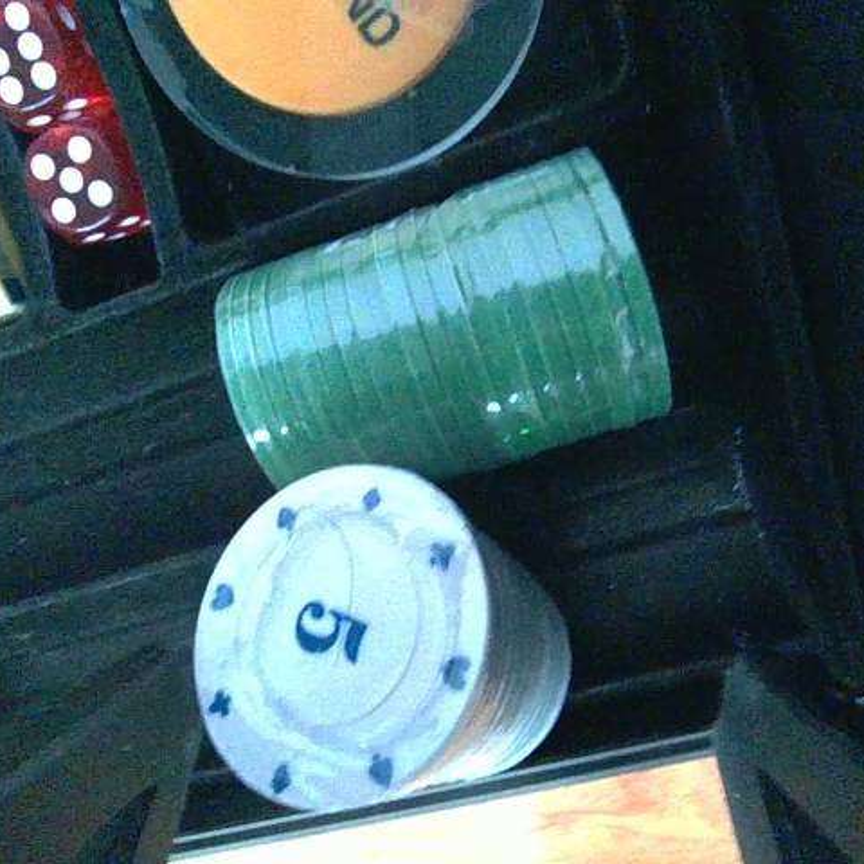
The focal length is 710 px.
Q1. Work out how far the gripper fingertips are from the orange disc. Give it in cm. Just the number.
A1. 9.0

